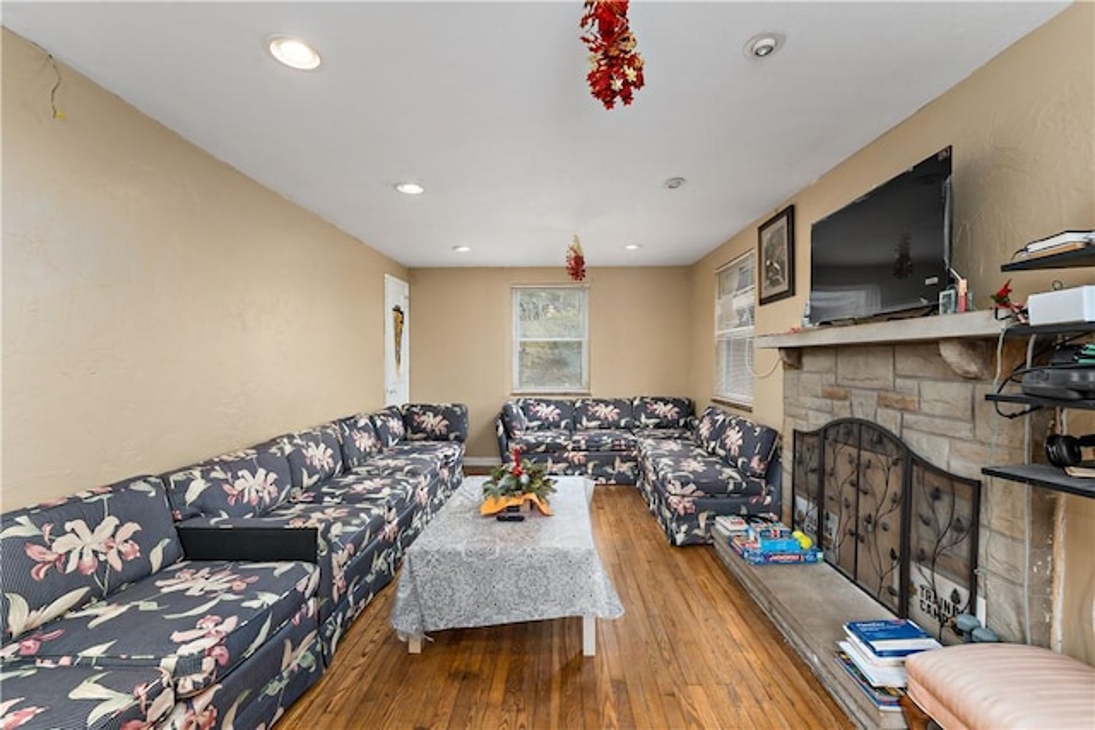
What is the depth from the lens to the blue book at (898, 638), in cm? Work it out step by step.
Edge pixels: (848, 638), (934, 638)
Physical size across the line of sight ~ 32.5 cm
Apparent size = 934 - 848 = 86 px
Focal length ~ 480 px
Depth = focal length * physical size / apparent size = 480 * 32.5 / 86 = 181.4 cm
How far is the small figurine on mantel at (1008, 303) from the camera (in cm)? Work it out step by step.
Edge pixels: (1008, 280), (1008, 319)
Physical size across the line of sight ~ 12.2 cm
Apparent size = 319 - 280 = 39 px
Depth = focal length * physical size / apparent size = 480 * 12.2 / 39 = 150.2 cm
